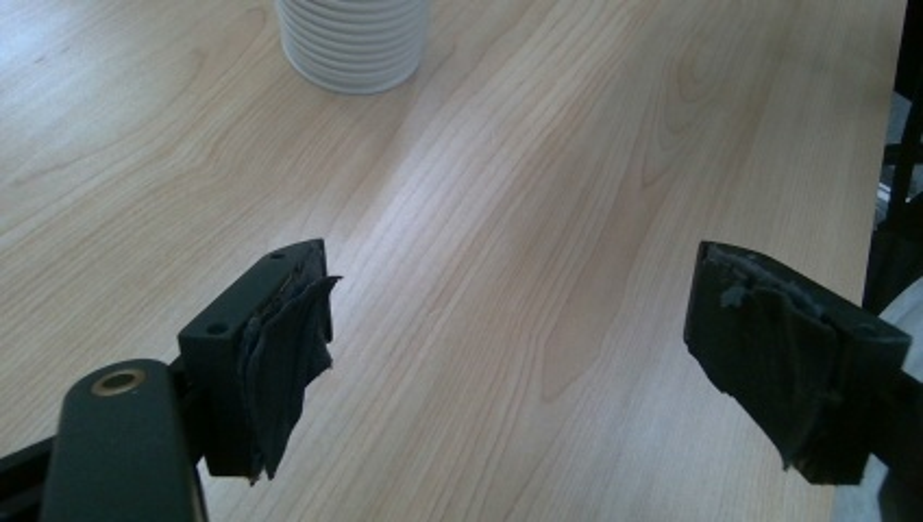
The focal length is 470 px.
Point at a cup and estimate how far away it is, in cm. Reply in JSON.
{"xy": [353, 40], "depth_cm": 20.9}
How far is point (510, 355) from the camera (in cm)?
19.6
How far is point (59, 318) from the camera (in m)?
0.170
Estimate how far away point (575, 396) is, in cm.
19.4
